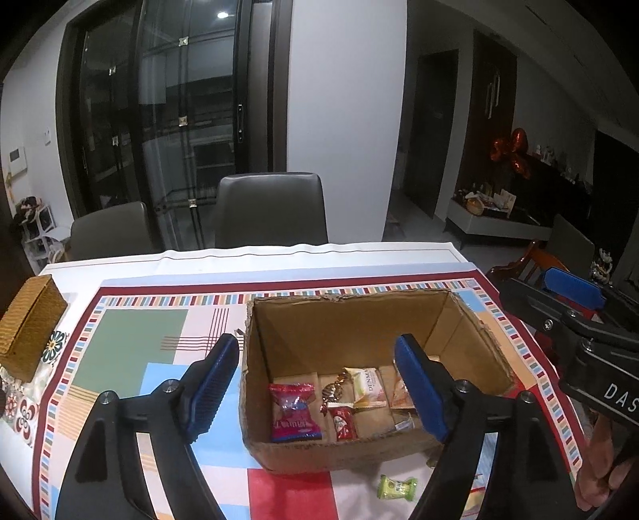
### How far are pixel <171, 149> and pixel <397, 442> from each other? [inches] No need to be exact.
62 in.

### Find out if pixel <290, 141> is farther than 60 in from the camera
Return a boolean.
False

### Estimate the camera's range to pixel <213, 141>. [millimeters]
1138 mm.

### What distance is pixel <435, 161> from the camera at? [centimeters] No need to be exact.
244 cm.

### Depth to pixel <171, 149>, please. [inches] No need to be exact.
44 in.

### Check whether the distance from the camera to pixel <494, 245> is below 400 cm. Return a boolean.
True

